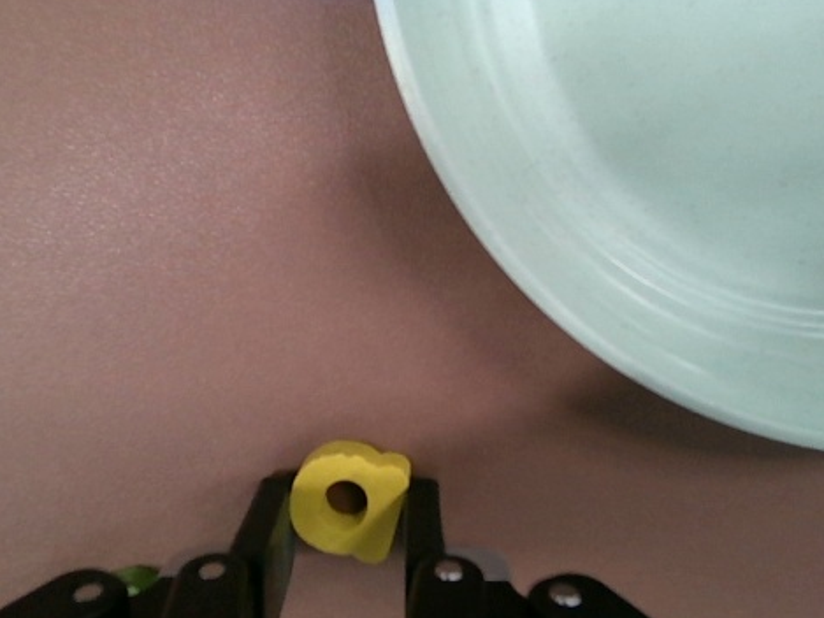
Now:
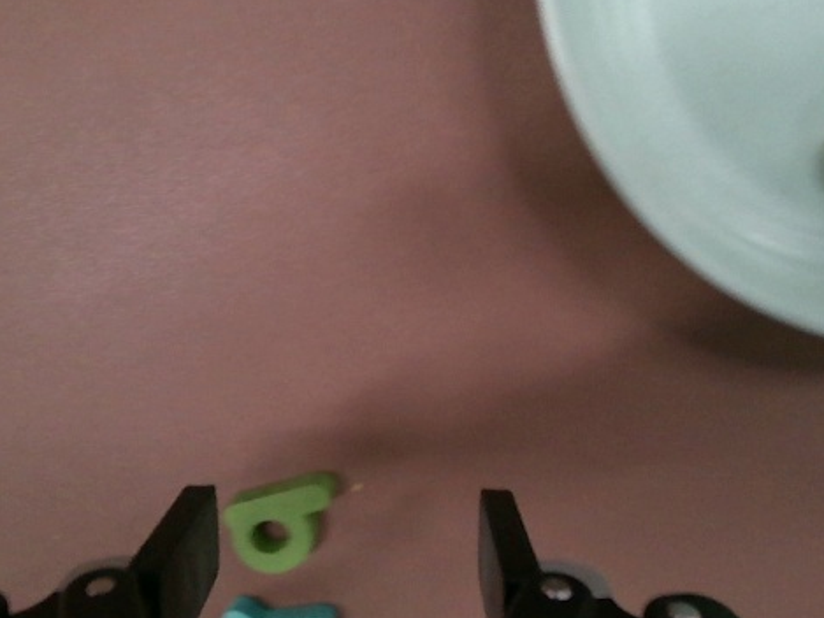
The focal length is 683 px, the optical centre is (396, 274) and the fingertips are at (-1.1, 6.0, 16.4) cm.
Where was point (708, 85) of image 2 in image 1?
[613, 103]
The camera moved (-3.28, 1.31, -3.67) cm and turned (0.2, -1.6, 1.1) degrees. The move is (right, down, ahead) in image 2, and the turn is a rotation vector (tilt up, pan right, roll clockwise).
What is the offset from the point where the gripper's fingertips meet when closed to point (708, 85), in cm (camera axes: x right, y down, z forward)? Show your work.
In image 1: (613, 103)
Lens distortion: small
Corrected for the turn = (613, 103) rotated by (-0.2, 1.6, -1.1) degrees = (631, 100)
Shift in x = 631 - 708 = -77 px
Pixels from centre = 631 - 396 = 235 px
Depth = (focal length * move right - pixels from centre * move ahead) / shift = (683 * (-3.28) - 235 * (-3.67)) / (-77) = (-2240.24 - (-862.45)) / (-77) = -1377.79 / (-77) = 17.9 cm
Right of the camera = (x - centre x) * depth / focal length = (708 - 396) * 17.9 / 683 = 8.2 cm
Down from the camera = (y - centre y) * depth / focal length = (85 - 274) * 17.9 / 683 = -5.0 cm
From the fingertips = (right, down, depth) - fingertips = (8.2, -5.0, 17.9) - (-1.1, 6.0, 16.4) = (9.3, -11.0, 1.5) cm
Between the fingers? no
